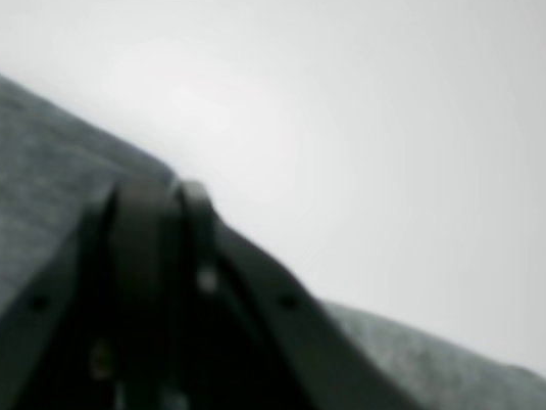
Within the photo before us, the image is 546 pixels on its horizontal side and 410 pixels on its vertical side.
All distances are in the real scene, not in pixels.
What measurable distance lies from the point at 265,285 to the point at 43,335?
0.113 feet

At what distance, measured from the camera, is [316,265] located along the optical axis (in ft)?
0.535

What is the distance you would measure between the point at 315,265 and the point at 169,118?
5.8cm

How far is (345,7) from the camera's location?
0.158 meters

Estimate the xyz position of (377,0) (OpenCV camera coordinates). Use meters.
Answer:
(0.026, -0.054, 0.160)

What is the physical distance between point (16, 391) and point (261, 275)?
4.2cm

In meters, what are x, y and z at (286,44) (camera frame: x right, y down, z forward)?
(0.002, -0.042, 0.155)

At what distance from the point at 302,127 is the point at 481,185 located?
0.179 ft

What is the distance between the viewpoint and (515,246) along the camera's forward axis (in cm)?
17.8

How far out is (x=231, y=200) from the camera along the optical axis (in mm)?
155

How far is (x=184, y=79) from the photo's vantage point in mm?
149

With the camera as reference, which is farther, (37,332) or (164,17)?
(164,17)

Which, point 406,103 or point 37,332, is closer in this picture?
point 37,332

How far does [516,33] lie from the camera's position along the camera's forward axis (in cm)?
17.1

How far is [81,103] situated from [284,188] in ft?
0.195

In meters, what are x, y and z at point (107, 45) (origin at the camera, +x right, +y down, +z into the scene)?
(-0.043, -0.041, 0.143)

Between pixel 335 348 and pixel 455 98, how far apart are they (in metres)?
0.112

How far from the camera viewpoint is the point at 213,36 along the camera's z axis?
150 mm

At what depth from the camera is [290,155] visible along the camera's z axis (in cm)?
15.8

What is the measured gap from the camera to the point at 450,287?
17.4cm

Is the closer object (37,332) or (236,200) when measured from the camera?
(37,332)
